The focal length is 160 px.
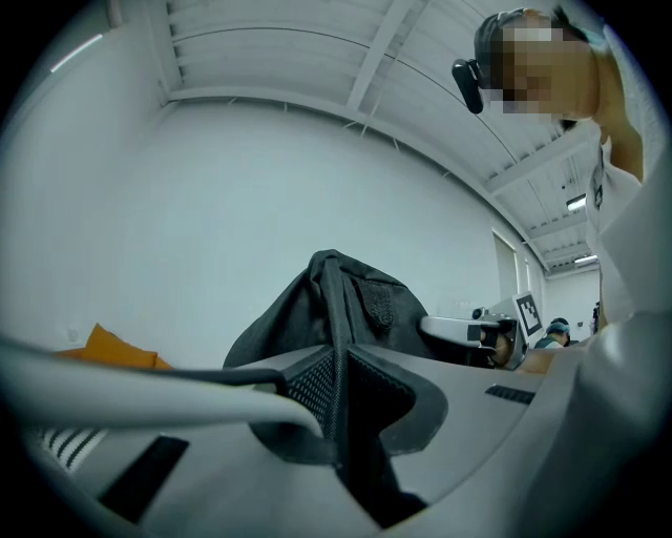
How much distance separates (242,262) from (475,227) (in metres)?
2.263

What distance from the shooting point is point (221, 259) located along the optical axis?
2.314 feet

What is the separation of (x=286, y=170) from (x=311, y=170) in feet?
0.551

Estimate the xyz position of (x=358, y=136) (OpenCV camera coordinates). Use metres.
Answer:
(0.194, -1.197, 1.190)

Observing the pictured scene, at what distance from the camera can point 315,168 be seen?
0.977m

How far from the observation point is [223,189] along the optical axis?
764 millimetres

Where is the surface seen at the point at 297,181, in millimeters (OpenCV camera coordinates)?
(-251, -549, 918)

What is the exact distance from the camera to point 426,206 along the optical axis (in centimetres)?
123.9

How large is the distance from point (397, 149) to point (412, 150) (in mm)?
154

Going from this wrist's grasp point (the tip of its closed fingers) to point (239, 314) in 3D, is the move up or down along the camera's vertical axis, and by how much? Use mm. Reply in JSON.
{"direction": "down", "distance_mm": 176}

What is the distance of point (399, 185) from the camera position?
1.190 m

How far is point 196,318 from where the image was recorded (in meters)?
0.610

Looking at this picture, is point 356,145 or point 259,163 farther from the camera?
point 356,145

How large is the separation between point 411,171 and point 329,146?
0.798m

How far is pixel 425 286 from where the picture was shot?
3.460 feet

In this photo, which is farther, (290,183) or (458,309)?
(458,309)

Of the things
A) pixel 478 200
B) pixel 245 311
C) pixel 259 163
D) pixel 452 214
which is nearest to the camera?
pixel 245 311

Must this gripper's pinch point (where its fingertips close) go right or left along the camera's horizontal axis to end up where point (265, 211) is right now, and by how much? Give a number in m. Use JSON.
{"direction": "left", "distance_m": 0.415}

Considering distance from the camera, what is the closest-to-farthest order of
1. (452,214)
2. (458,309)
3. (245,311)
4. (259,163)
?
(245,311) < (259,163) < (458,309) < (452,214)

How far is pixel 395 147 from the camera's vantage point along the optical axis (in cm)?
129.2

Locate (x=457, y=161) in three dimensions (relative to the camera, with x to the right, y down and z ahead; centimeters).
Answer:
(126.8, -112.7, 124.8)

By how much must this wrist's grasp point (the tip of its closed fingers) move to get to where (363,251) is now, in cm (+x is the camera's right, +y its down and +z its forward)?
(15.5, -15.2, 84.9)

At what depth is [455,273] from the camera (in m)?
1.192

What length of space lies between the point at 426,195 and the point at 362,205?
732 millimetres

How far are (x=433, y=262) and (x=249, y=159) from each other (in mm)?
1512

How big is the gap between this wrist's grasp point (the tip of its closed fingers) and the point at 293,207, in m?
0.908
